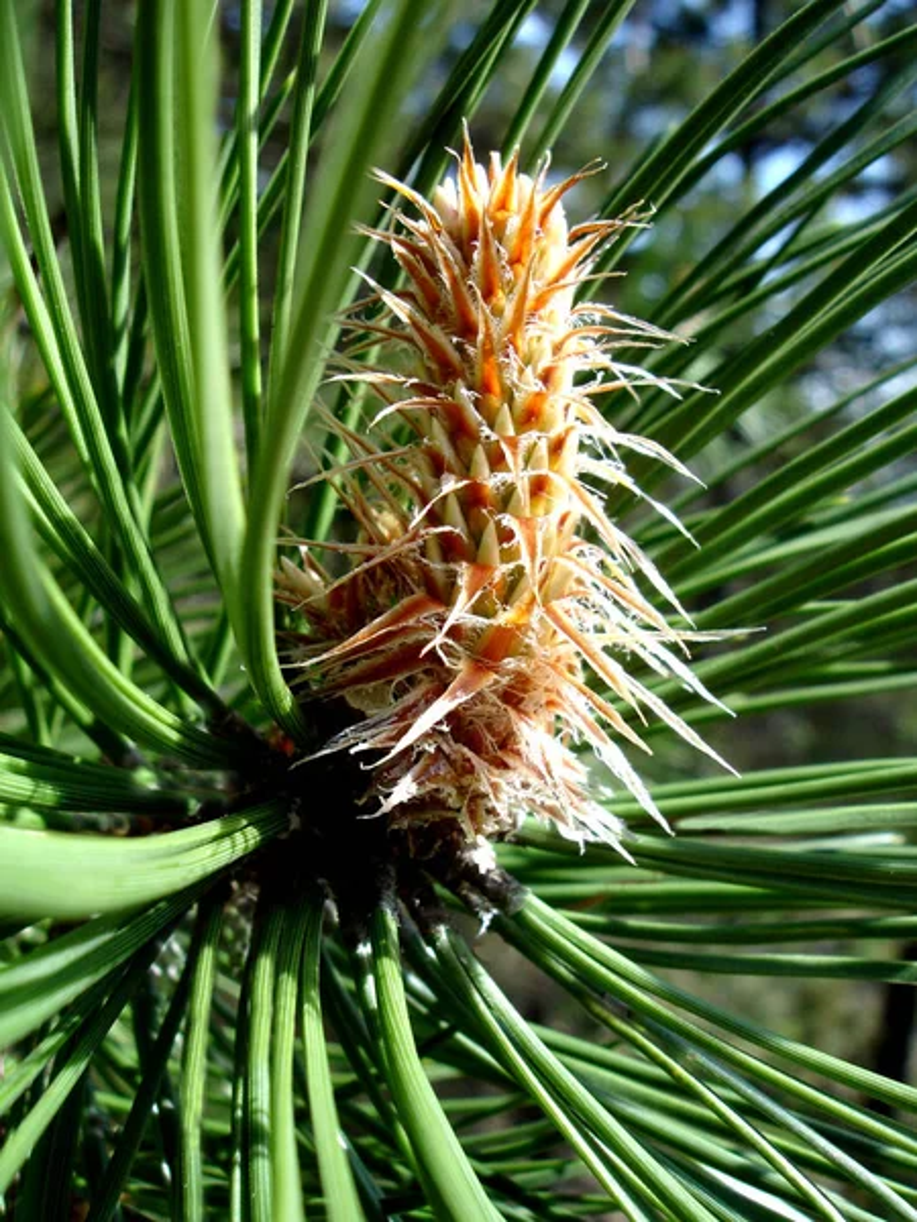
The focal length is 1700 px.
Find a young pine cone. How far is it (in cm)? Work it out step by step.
Pixel: (490, 526)
Opposite edges: (490, 165), (490, 831)
Span in pixels = 831 - 165 = 666 px
True span ~ 4.2 cm
Depth = focal length * true span / span in pixels = 1700 * 4.2 / 666 = 10.7 cm
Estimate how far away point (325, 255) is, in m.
0.071
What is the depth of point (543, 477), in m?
0.106
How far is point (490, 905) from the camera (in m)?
0.116
